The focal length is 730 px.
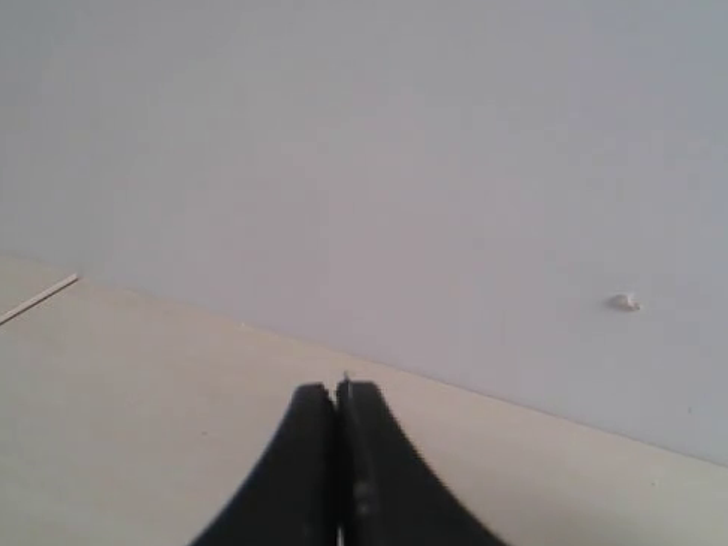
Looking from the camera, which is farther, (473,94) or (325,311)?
(325,311)

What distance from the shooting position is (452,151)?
61.5 cm

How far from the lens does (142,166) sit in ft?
2.19

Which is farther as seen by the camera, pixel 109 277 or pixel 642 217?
pixel 109 277

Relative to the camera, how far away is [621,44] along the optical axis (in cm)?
56.1

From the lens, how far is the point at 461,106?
0.60 meters

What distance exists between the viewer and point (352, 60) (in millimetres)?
597

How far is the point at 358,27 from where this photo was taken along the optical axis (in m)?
0.59

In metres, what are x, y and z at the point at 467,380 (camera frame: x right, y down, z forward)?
(0.096, 0.100, 0.701)

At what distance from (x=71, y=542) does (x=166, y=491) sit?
0.07 m

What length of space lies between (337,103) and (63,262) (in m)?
0.33

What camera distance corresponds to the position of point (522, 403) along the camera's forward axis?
2.294 feet

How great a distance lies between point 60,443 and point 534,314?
40.1 cm

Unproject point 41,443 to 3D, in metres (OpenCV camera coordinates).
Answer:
(-0.212, 0.112, 0.482)

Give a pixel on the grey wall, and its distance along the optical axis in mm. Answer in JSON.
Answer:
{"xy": [374, 94], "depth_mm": 606}

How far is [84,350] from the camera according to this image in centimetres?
60.4

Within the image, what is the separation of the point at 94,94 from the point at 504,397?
0.47m
